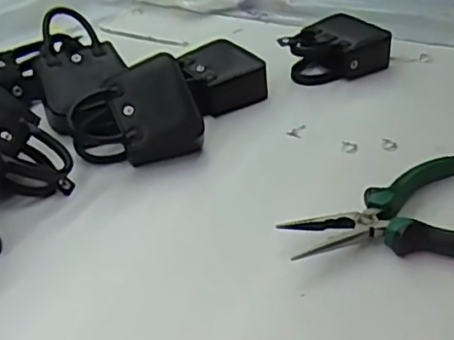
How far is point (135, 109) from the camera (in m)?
0.464
